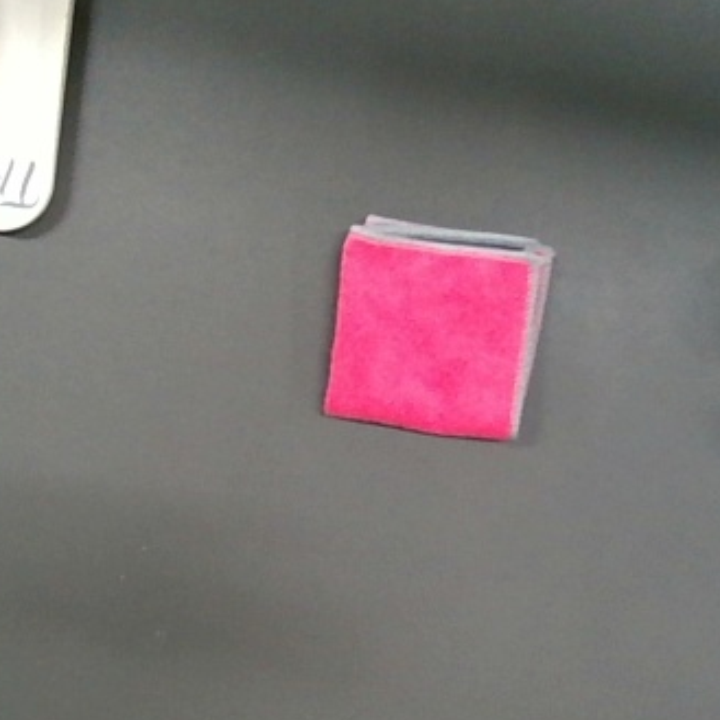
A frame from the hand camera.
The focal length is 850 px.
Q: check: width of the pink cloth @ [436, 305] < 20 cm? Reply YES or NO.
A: YES
